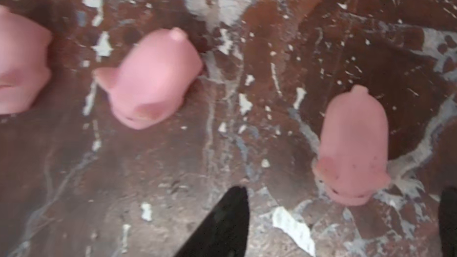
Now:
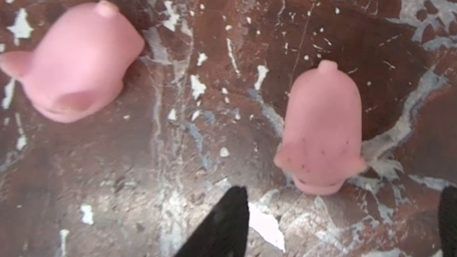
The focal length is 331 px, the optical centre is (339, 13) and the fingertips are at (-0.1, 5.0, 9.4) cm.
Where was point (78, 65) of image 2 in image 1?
[154, 81]
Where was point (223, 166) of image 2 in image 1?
[264, 175]
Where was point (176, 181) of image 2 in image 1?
[223, 187]
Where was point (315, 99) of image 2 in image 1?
[347, 119]
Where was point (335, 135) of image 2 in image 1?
[364, 152]
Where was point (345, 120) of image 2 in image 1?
[373, 140]
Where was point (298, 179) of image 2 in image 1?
[330, 190]
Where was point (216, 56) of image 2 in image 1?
[262, 78]
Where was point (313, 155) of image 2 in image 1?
[344, 169]
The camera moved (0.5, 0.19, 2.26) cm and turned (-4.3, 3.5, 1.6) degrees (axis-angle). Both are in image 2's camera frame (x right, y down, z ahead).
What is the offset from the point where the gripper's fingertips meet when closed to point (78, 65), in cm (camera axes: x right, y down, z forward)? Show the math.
Same point in image 1: (154, 81)
Lens distortion: small
With the camera's turn undone = (154, 81) rotated by (4.3, -3.5, -1.6) degrees = (131, 63)
Parallax in x = 131 - 78 = 53 px
Pixels from centre = 131 - 339 = -208 px
Depth = (focal length × move right - pixels from centre × move ahead) / parallax = (331 × 0.5 - (-208) × 2.26) / 53 = (165.5 - (-470.08)) / 53 = 635.58 / 53 = 12.0 cm
Right of the camera = (x - centre x) × depth / focal length = (78 - 339) × 12.0 / 331 = -9.5 cm
Down from the camera = (y - centre y) × depth / focal length = (65 - 13) × 12.0 / 331 = 1.9 cm
From the fingertips = (right, down, depth) - fingertips = (-9.5, 1.9, 12.0) - (-0.1, 5.0, 9.4) = (-9.4, -3.1, 2.6) cm
Would closing now pinch that exact spot? no
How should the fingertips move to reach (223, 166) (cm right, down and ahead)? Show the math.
Same point in image 1: (264, 175)
Lens distortion: small
With the camera's turn undone = (264, 175) rotated by (4.3, -3.5, -1.6) degrees = (249, 150)
Parallax in x = 249 - 223 = 26 px
Pixels from centre = 249 - 339 = -90 px
Depth = (focal length × move right - pixels from centre × move ahead) / parallax = (331 × 0.5 - (-90) × 2.26) / 26 = (165.5 - (-203.4)) / 26 = 368.9 / 26 = 14.2 cm
Right of the camera ≈ -5.0 cm
Down from the camera ≈ 6.1 cm
From the fingertips = (right, down, depth) - fingertips = (-5.0, 6.1, 14.2) - (-0.1, 5.0, 9.4) = (-4.9, 1.1, 4.8) cm
Would closing now pinch that exact spot? no
